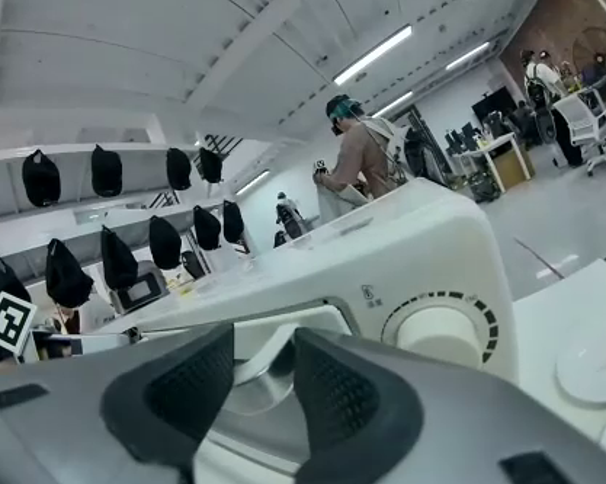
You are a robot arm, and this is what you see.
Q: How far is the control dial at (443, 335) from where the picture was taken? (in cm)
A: 8.1 cm
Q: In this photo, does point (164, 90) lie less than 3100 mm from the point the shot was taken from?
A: Yes
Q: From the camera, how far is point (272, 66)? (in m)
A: 2.126 m
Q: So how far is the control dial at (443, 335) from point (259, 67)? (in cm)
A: 289.7 cm
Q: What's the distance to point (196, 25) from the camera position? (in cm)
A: 114.7 cm
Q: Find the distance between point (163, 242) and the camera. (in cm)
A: 87.7 cm
